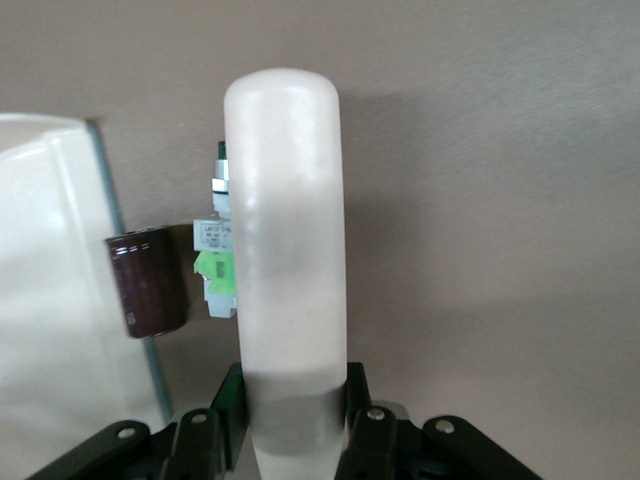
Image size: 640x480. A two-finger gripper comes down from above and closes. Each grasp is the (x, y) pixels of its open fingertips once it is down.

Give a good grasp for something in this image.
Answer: [[145, 340], [170, 202]]

